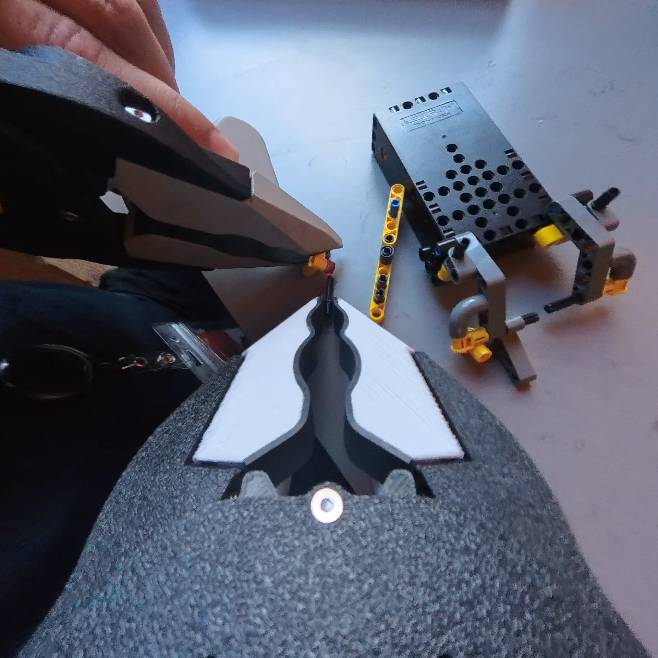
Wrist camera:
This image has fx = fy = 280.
Q: Report the depth value at the thin black pin @ x=328, y=290. I need it in cm. Roughly is fine.
A: 15
Q: Report the depth value at the yellow holed beam @ x=391, y=226. I need it in cm. Roughly is fine.
A: 15
Q: Report the depth value at the black perforated box @ x=463, y=171. I need it in cm. Roughly is fine.
A: 15
Q: Report the depth value at pixel x=192, y=220. I need it in cm. Roughly is fine.
A: 11
Q: Report the depth value at pixel x=376, y=472. I need it in cm. Roughly is fine.
A: 7
Q: Report the depth value at pixel x=640, y=72. I need it in cm. Roughly is fine.
A: 18
Q: distance from camera to pixel x=304, y=450? I need it in cm. Roughly is fine.
A: 7
